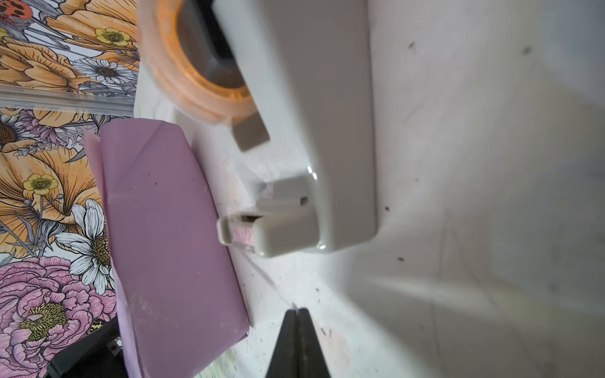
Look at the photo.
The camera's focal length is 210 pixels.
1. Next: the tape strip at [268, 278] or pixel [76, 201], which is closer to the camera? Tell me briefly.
The tape strip at [268, 278] is in front.
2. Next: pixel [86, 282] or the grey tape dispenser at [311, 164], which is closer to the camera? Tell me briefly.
The grey tape dispenser at [311, 164] is in front.
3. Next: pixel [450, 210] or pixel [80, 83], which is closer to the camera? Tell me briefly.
Pixel [450, 210] is in front.
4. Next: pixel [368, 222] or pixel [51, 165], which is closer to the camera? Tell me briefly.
Pixel [368, 222] is in front.
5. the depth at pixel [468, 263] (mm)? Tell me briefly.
The camera is 60 millimeters from pixel [468, 263].
